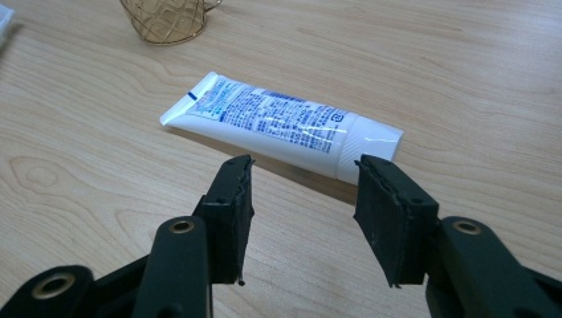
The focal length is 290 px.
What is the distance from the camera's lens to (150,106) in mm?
223

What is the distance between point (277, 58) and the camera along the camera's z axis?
25.2 cm

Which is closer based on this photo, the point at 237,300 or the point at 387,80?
the point at 237,300

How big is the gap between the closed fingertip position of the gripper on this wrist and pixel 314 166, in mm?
52

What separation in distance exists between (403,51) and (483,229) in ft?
0.734

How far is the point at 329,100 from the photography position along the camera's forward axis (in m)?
0.219

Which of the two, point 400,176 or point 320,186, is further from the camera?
point 320,186

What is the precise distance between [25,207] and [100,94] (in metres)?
0.101

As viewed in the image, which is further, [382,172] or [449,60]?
[449,60]

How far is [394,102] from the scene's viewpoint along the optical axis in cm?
21.5

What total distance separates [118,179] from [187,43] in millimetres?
152

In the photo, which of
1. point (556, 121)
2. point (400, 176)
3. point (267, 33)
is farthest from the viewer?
point (267, 33)

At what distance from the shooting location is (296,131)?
0.161 m

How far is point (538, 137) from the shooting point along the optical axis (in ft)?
0.624

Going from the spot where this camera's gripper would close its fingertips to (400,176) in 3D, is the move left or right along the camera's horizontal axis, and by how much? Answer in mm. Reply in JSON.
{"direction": "right", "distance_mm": 27}

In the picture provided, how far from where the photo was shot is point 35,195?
0.592 ft

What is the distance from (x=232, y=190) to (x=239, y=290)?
8.6cm

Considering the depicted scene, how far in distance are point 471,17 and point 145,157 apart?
319 mm

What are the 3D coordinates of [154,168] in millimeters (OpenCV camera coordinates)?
(-83, 7, 188)

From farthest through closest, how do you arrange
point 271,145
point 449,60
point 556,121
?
point 449,60 > point 556,121 > point 271,145

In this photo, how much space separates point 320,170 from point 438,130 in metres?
0.096

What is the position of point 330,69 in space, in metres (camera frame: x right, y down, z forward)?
(0.042, -0.074, 0.240)

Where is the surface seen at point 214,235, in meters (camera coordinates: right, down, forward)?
(-0.017, 0.020, 0.074)

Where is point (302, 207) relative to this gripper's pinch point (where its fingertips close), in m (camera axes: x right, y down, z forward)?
(0.004, 0.022, 0.055)

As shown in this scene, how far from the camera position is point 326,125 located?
0.513 ft

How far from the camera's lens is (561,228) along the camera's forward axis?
0.154 m

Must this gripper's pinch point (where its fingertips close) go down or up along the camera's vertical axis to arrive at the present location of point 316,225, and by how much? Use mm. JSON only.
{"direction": "down", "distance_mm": 31}
